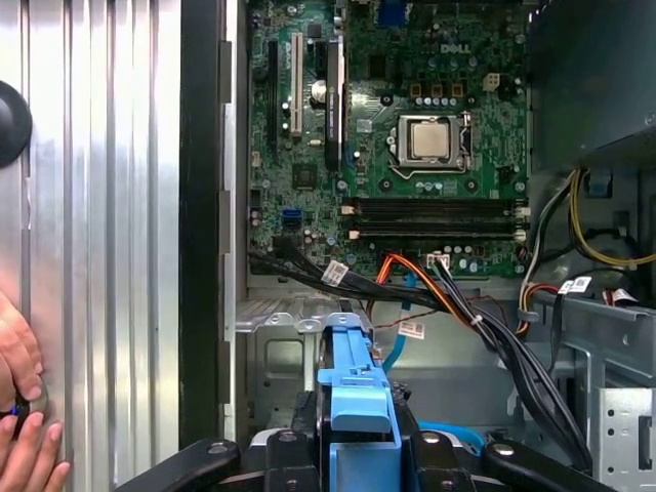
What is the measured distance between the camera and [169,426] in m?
0.372

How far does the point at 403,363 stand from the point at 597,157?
0.229 metres

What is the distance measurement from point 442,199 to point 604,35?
15.5cm

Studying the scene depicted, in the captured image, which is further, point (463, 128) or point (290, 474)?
point (463, 128)

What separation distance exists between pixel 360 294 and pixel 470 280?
0.409 feet

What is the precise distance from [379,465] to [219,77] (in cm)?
18.5

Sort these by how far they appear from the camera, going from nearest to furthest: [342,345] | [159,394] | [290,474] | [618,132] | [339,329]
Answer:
[290,474] < [342,345] < [339,329] < [618,132] < [159,394]

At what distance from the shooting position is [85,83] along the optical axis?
37.1 centimetres

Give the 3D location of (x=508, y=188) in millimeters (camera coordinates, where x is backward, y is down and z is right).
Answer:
(-355, -56, 160)

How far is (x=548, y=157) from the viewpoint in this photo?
336 millimetres

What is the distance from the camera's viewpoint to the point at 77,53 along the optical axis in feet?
1.216

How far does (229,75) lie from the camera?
0.203 metres

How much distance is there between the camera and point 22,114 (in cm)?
36.9

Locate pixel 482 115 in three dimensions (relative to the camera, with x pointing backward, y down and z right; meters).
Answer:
(-0.356, -0.120, 0.137)

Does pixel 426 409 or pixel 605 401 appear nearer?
pixel 605 401

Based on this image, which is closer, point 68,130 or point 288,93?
point 288,93

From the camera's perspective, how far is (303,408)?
5.29 inches

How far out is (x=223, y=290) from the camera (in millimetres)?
204

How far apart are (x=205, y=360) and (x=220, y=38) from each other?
16.0cm

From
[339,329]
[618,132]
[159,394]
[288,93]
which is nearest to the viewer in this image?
[339,329]

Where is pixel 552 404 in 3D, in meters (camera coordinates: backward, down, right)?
(-0.262, 0.099, 0.147)

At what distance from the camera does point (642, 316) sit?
0.225 m

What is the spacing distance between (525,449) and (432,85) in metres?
0.321
